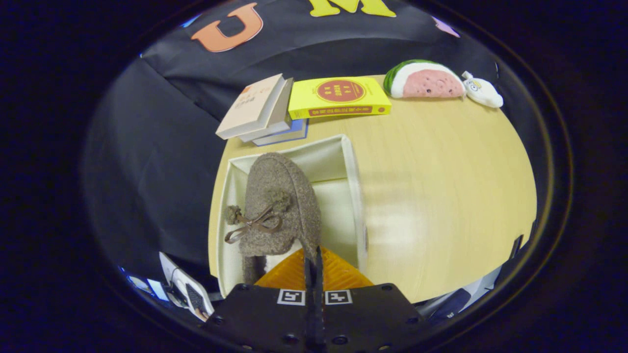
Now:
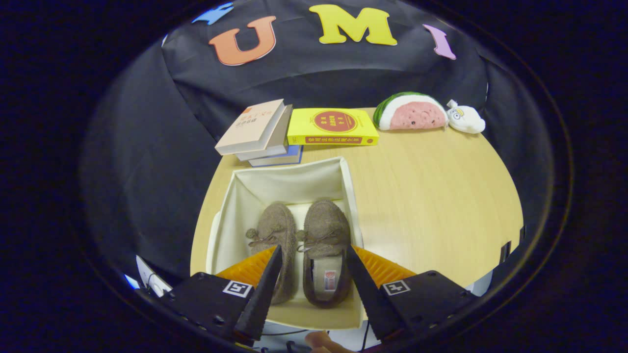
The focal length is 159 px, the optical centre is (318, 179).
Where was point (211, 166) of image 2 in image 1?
[218, 152]
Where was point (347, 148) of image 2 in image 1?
[357, 119]
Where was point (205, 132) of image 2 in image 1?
[210, 118]
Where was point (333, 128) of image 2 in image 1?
[339, 98]
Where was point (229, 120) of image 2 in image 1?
[230, 102]
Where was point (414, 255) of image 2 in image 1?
[428, 239]
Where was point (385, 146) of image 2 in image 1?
[399, 116]
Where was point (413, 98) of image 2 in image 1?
[426, 66]
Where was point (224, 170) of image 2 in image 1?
[230, 154]
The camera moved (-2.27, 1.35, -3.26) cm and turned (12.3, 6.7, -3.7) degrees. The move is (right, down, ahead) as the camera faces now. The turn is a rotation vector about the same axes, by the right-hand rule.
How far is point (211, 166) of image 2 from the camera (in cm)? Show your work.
Same point in image 1: (218, 152)
Lens distortion: too large to triangulate
Depth by eye ≈ 80.4 cm
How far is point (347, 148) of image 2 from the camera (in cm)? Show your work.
Same point in image 1: (357, 119)
Lens distortion: too large to triangulate
Depth by eye ≈ 46.1 cm
